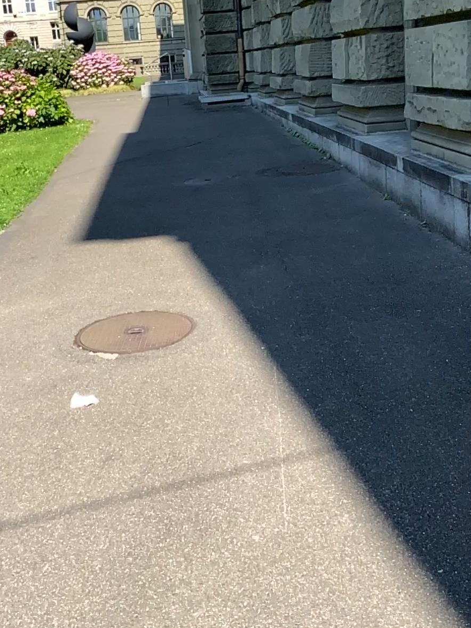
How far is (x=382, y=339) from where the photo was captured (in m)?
4.23

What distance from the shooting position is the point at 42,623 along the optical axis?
2421 millimetres

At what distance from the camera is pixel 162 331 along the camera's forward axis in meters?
4.70

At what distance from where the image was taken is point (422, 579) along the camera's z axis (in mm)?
2423

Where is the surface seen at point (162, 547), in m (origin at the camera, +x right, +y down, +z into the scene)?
(-0.23, 0.73, 2.72)

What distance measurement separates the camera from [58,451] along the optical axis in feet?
11.2

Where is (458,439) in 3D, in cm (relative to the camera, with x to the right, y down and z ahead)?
(82, 46, 317)

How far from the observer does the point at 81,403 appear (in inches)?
152

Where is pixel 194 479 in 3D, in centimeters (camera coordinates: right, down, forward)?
(-15, 60, 312)

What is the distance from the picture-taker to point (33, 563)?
2700 millimetres

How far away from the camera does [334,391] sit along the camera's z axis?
3.72 metres

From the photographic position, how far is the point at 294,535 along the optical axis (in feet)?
8.91
